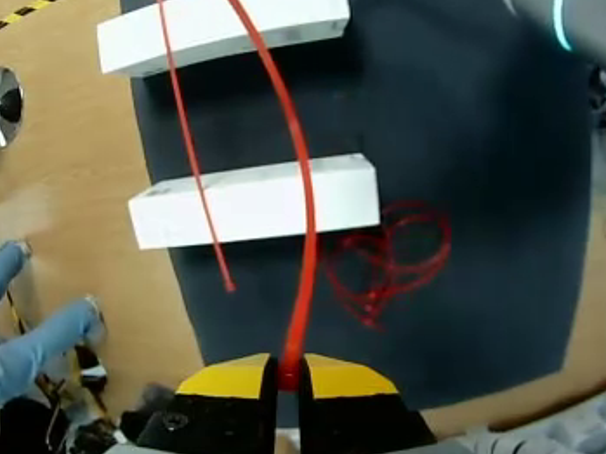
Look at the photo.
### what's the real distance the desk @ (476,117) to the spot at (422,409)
Looks like 52.8 cm.

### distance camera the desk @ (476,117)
About 45.3 cm.

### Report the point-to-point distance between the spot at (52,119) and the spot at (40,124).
Looks like 7.9 cm.

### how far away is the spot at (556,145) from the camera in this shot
About 45.6 cm from the camera.

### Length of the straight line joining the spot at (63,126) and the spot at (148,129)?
That's roughly 111.4 cm.

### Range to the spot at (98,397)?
It's roughly 169.9 cm from the lens.

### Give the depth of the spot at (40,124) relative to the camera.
123.6 cm.

